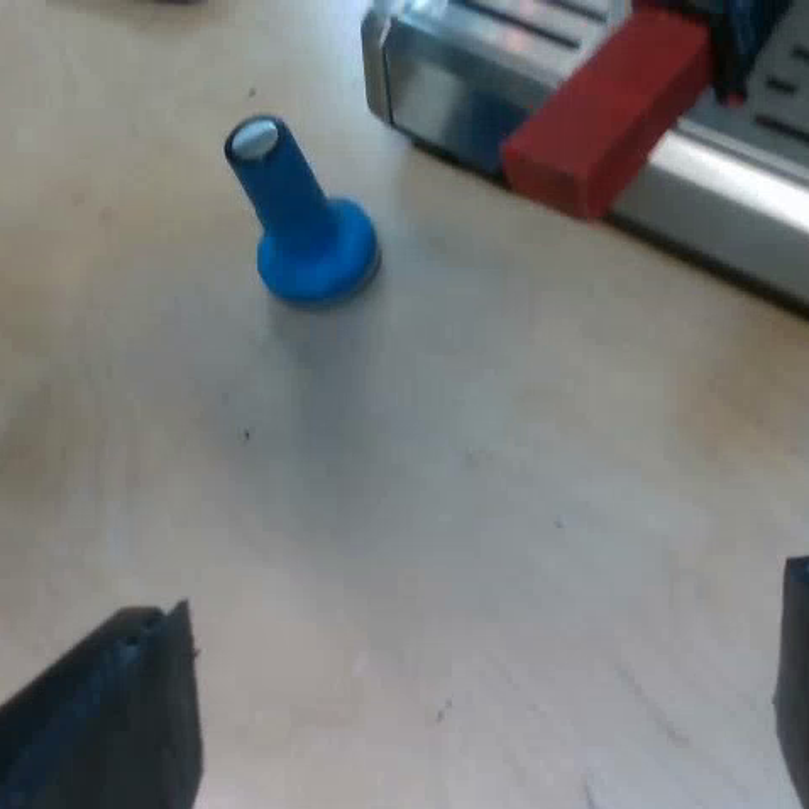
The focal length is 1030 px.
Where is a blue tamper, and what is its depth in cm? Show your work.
Position in the image: (297, 215)
Opposite edges: (279, 119), (332, 301)
Apparent size = √((332 - 279)² + (301 - 119)²) = 190 px
Physical size ≈ 7.3 cm
Depth = focal length · physical size / apparent size = 1030 · 7.3 / 190 = 39.6 cm
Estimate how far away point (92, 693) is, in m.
0.085
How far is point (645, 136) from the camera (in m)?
0.217
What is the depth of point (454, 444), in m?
0.374
